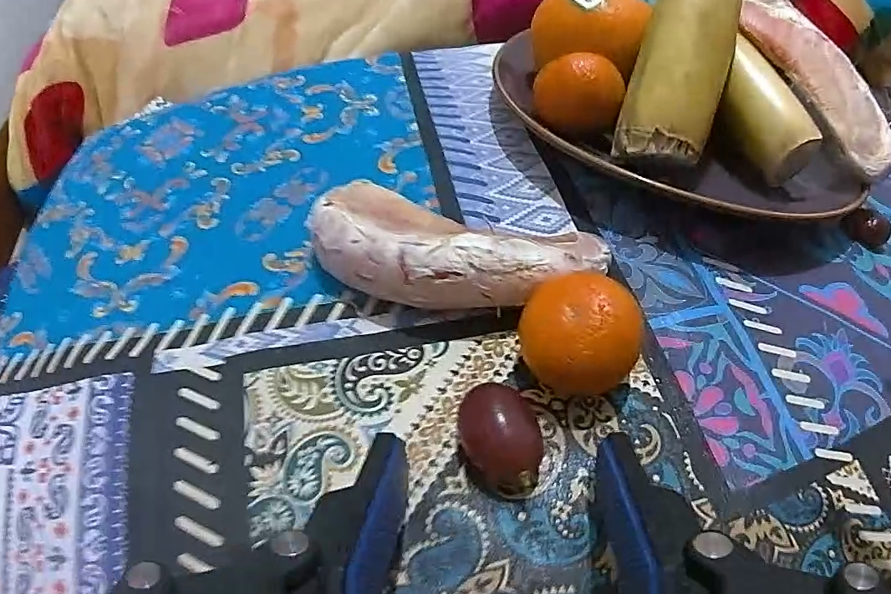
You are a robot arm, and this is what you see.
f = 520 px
Give the true size of the small dark red fruit at (495,420) along its longest axis. Answer: Estimated 2.8cm.
Check whether the width of the orange at (578,330) is under 7cm. Answer: Yes
For my lab report, what is the width of the small dark red fruit at (495,420)? Answer: 2.0cm or so.
checking depth order, the small dark red fruit at (495,420) or the dark round plate nearer the camera? Answer: Should be the small dark red fruit.
At what distance from the camera does the orange at (578,330) appear? Answer: I'd estimate 12.4cm.
